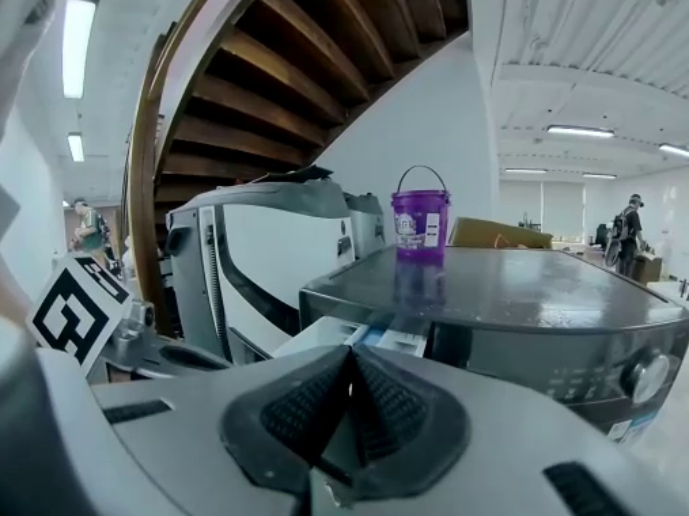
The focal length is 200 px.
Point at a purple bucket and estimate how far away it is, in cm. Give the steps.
Position in the image: (420, 211)
Endpoints: (394, 210), (446, 215)
Span in the image = √((446 - 394)² + (215 - 210)²) = 52 px
Physical span ≈ 13.2 cm
Distance = focal length · physical span / span in the image = 200 · 13.2 / 52 = 50.8 cm
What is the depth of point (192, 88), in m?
0.669
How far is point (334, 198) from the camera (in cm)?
68.3
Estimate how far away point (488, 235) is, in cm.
97.4
